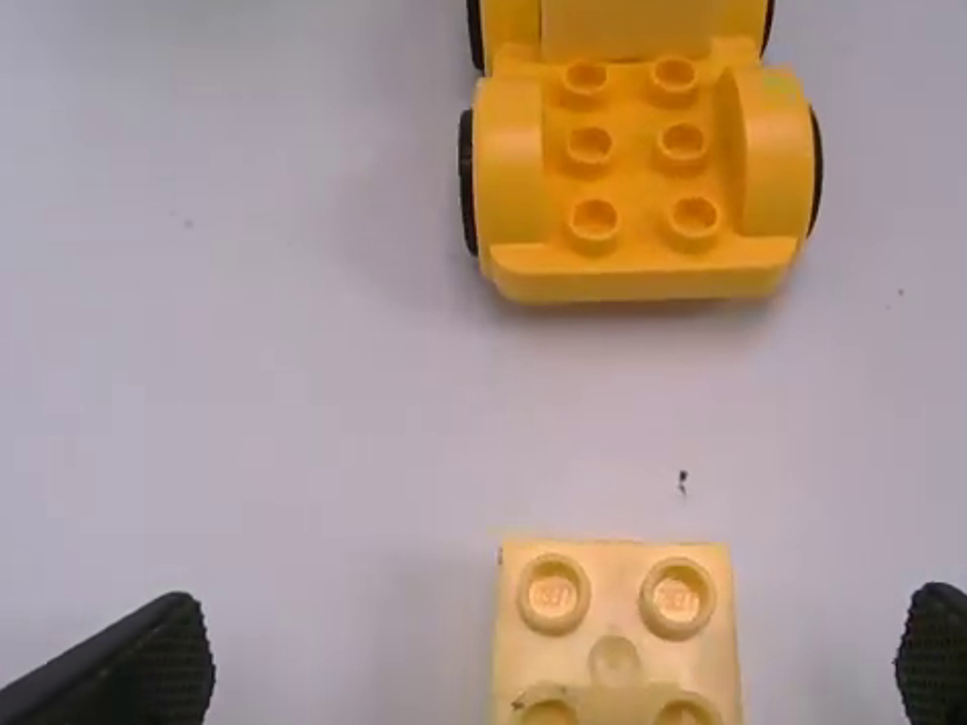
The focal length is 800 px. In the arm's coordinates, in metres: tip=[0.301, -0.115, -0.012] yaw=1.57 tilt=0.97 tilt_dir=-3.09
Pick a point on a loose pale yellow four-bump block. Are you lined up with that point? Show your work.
Loose pale yellow four-bump block: pixel (615, 715)
Where the gripper would land, going straight down: (562, 646)
Error right in the picture: about 0.007 m
Error up in the picture: about -0.009 m
Picture right, in the arm's axes = (cos(yaw), sin(yaw)) = (cos(1.57), sin(1.57)) = (0.001, 1.000)
Picture up, in the arm's axes = (-sin(yaw), cos(yaw)) = (-1.000, 0.001)
Move = error right * picture right + error up * picture up = 0.007 * (0.001, 1.000) + (-0.009) * (-1.000, 0.001) = (0.009, 0.007) m
New position = tip + move = (0.301, -0.115) + (0.009, 0.007) = (0.310, -0.108) m
Length of the move = sqrt(0.009^2 + 0.007^2) = 0.011 m
Lined up (within 0.02 m)? 0.011 < 0.02, so yes
